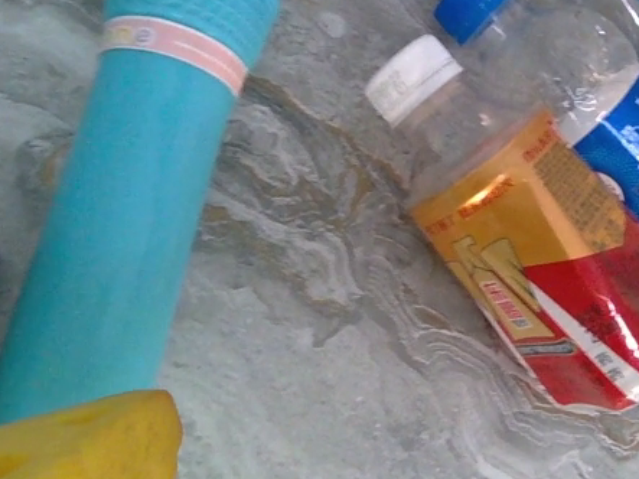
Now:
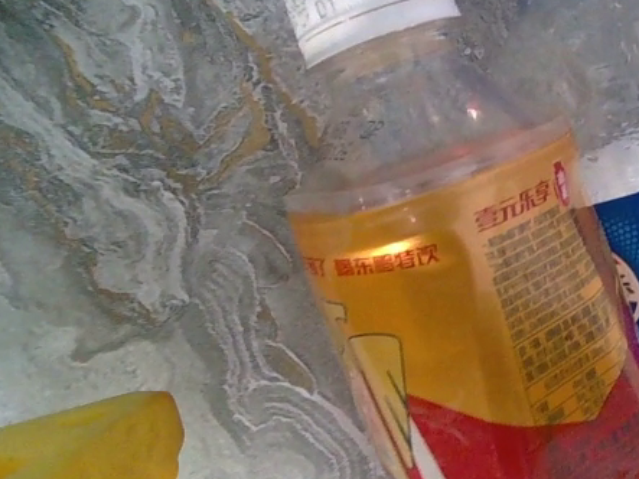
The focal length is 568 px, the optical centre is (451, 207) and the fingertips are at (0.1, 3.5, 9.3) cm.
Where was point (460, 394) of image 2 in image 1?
[550, 252]
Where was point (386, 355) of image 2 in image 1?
[503, 250]
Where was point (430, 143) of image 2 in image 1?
[474, 139]
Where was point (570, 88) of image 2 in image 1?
[532, 88]
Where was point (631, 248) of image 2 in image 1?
[602, 163]
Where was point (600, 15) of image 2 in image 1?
[532, 43]
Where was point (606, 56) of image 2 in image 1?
[545, 65]
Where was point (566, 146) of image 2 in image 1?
[547, 113]
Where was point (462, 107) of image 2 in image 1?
[484, 114]
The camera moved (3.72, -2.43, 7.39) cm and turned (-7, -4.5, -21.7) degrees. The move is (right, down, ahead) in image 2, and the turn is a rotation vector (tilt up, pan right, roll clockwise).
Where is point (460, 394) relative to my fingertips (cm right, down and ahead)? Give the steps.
In image 1: (550, 252)
Lens distortion: small
Without the rotation = (550, 252) rotated by (7, 4.5, 21.7) degrees = (584, 226)
Shift in y = 226 - 394 = -168 px
Pixels from centre = 226 - 207 = 19 px
Depth = (focal length * move down - pixels from centre * move ahead) / shift = (568 * (-2.43) - 19 * 7.39) / (-168) = (-1380.24 - 140.41) / (-168) = -1520.65 / (-168) = 9.1 cm
Right of the camera = (x - centre x) * depth / focal length = (460 - 451) * 9.1 / 568 = 0.1 cm
Down from the camera = (y - centre y) * depth / focal length = (394 - 207) * 9.1 / 568 = 3.0 cm
From the fingertips = (right, down, depth) - fingertips = (0.1, 3.0, 9.1) - (0.1, 3.5, 9.3) = (0.0, -0.5, -0.2) cm
Is that point where the fingertips would close? yes
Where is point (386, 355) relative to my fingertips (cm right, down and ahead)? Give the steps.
In image 1: (503, 250)
Lens distortion: small
Without the rotation = (503, 250) rotated by (7, 4.5, 21.7) degrees = (540, 207)
Shift in x = 540 - 386 = 154 px
Pixels from centre = 540 - 451 = 89 px
Depth = (focal length * move right - pixels from centre * move ahead) / shift = (568 * 3.72 - 89 * 7.39) / 154 = (2112.96 - 657.71) / 154 = 1455.25 / 154 = 9.4 cm
Right of the camera = (x - centre x) * depth / focal length = (386 - 451) * 9.4 / 568 = -1.1 cm
Down from the camera = (y - centre y) * depth / focal length = (355 - 207) * 9.4 / 568 = 2.4 cm
From the fingertips = (right, down, depth) - fingertips = (-1.1, 2.4, 9.4) - (0.1, 3.5, 9.3) = (-1.2, -1.1, 0.1) cm
Is that point where the fingertips would close? maybe
